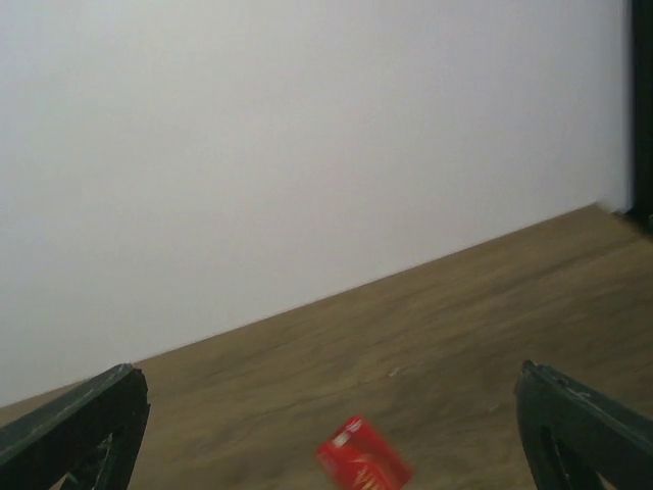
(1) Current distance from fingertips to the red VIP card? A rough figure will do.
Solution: 30 cm from the fingertips.
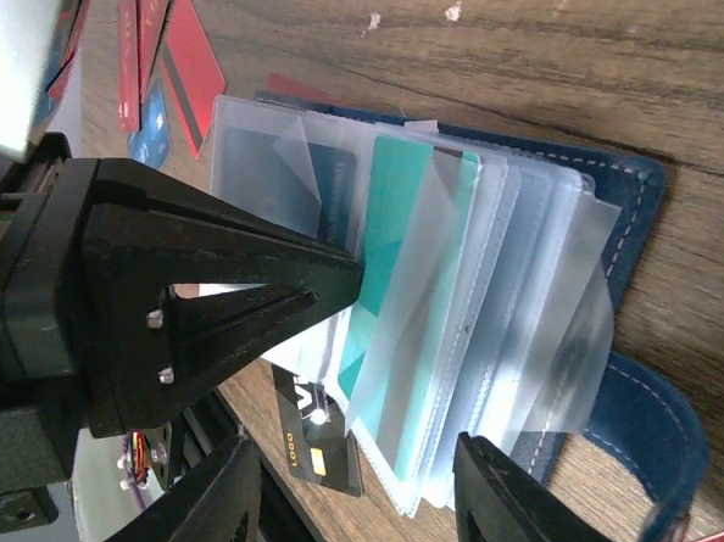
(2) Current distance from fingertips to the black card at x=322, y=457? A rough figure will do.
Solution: 11 cm from the fingertips.
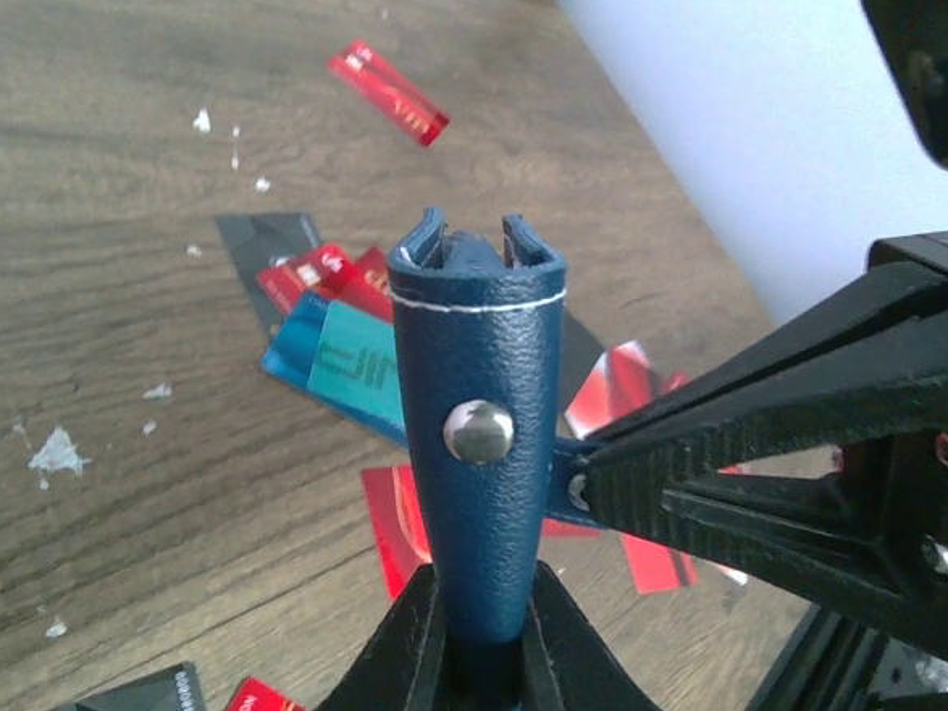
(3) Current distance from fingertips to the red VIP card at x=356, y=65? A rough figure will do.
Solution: 43 cm from the fingertips.
